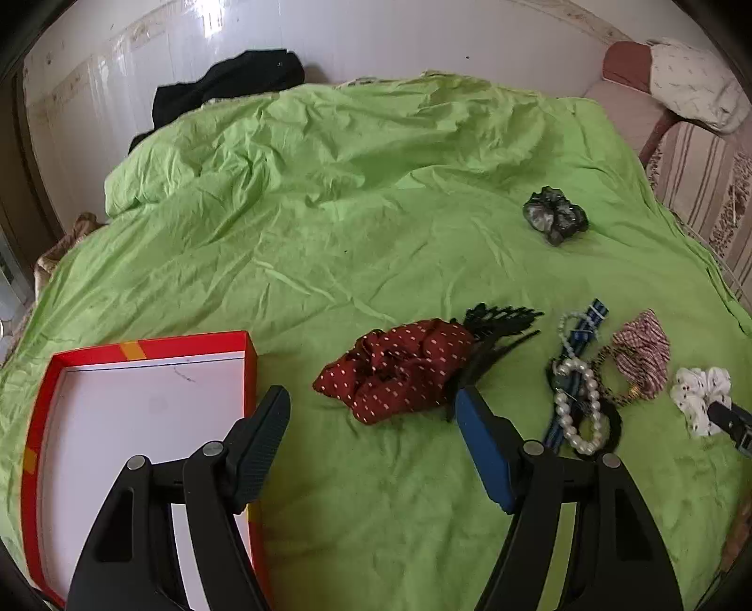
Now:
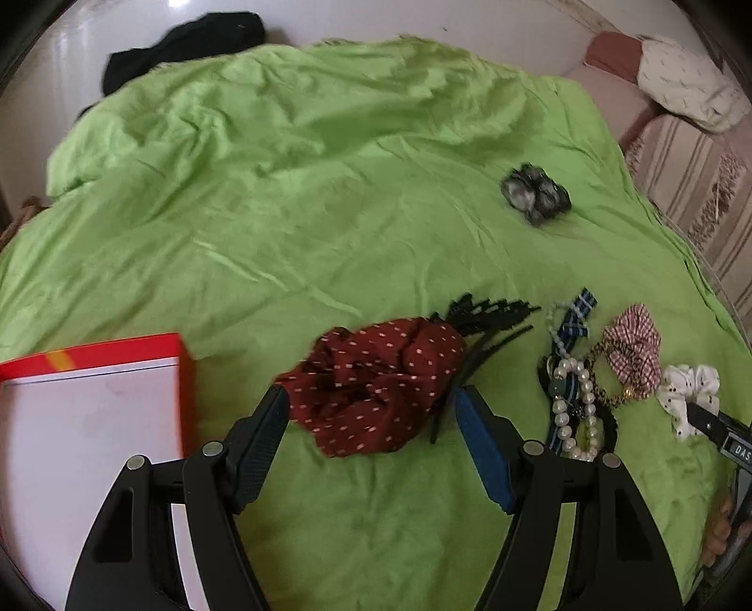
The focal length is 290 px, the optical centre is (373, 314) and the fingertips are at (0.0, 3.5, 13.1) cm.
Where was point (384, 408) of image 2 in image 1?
[406, 383]
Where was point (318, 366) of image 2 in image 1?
[358, 356]
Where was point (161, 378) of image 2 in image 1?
[230, 368]
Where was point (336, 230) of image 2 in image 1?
[377, 254]
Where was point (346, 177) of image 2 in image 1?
[385, 207]
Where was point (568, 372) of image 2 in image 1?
[572, 371]
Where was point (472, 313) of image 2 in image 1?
[484, 318]
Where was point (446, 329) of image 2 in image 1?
[458, 327]
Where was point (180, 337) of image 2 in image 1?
[247, 335]
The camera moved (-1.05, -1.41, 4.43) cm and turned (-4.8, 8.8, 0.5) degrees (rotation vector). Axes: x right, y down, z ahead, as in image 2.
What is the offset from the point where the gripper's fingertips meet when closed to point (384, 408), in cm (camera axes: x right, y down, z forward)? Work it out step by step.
Same point in image 1: (406, 383)
Lens distortion: small
Corrected for the turn = (406, 383) rotated by (4.8, -8.8, -0.5) degrees = (362, 357)
Disparity in y = 357 − 408 = -51 px
Pixels from centre = 357 − 314 = 43 px
Depth = (focal length × move down − pixels from centre × move ahead) ÷ disparity = (290 × (-1.41) − 43 × 4.43) ÷ (-51) = (-408.9 − 190.49) ÷ (-51) = -599.39 ÷ (-51) = 11.8 cm
Right of the camera = (x − centre x) × depth ÷ focal length = (384 − 373) × 11.8 ÷ 290 = 0.4 cm
Down from the camera = (y − centre y) × depth ÷ focal length = (408 − 314) × 11.8 ÷ 290 = 3.8 cm
Offset = (right, down, depth) − fingertips = (0.4, 3.8, 11.8) − (0.0, 3.5, 13.1) = (0.4, 0.3, -1.3) cm
Is that point where the fingertips would close? yes
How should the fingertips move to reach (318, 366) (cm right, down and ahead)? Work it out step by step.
Same point in image 1: (358, 356)
Lens distortion: small
Corrected for the turn = (358, 356) rotated by (4.8, -8.8, -0.5) degrees = (313, 332)
Disparity in y = 332 − 366 = -34 px
Pixels from centre = 332 − 314 = 18 px
Depth = (focal length × move down − pixels from centre × move ahead) ÷ disparity = (290 × (-1.41) − 18 × 4.43) ÷ (-34) = (-408.9 − 79.74) ÷ (-34) = -488.64 ÷ (-34) = 14.4 cm
Right of the camera = (x − centre x) × depth ÷ focal length = (318 − 373) × 14.4 ÷ 290 = -2.7 cm
Down from the camera = (y − centre y) × depth ÷ focal length = (366 − 314) × 14.4 ÷ 290 = 2.6 cm
Offset = (right, down, depth) − fingertips = (-2.7, 2.6, 14.4) − (0.0, 3.5, 13.1) = (-2.7, -0.9, 1.3) cm
Is that point where the fingertips would close? no
